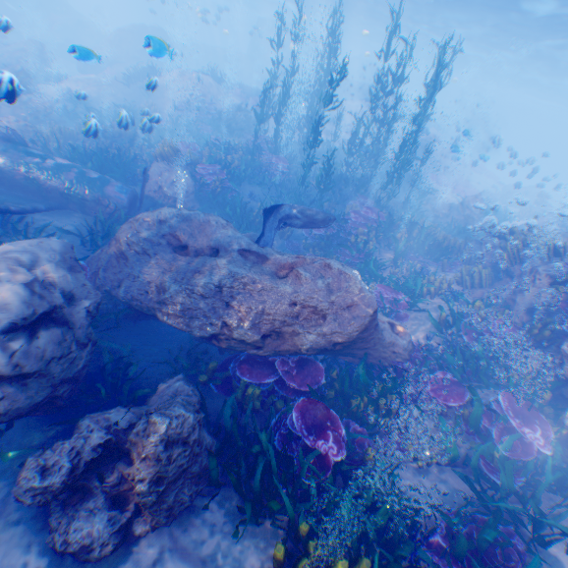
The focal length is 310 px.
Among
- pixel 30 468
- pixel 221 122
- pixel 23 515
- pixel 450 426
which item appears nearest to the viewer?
pixel 30 468

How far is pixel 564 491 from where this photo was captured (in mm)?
4916

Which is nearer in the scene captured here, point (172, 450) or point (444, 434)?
point (172, 450)

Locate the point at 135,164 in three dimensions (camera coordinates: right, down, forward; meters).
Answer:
(-6.17, -5.00, 13.04)

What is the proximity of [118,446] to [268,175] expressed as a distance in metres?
12.3

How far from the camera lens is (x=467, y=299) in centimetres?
962

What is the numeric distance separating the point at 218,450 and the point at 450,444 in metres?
3.63

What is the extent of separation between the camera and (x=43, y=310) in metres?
4.37

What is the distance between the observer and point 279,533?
172 inches

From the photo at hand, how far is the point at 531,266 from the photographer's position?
8377mm

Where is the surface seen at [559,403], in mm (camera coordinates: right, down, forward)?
(5344, 2296, 6050)

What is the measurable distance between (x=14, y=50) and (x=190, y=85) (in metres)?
11.8

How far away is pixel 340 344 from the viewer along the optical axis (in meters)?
6.24

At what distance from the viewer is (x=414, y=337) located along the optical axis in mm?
8701

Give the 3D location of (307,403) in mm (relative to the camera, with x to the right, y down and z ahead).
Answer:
(380, 1914, 5155)

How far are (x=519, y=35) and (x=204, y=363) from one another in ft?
121

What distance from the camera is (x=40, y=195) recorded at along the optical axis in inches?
367

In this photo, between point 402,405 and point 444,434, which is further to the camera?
point 402,405

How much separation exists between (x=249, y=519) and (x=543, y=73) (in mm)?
52394

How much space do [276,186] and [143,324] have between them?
372 inches

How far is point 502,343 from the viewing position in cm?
732

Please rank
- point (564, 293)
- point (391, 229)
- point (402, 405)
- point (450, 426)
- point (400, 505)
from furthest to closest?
point (391, 229), point (564, 293), point (402, 405), point (450, 426), point (400, 505)
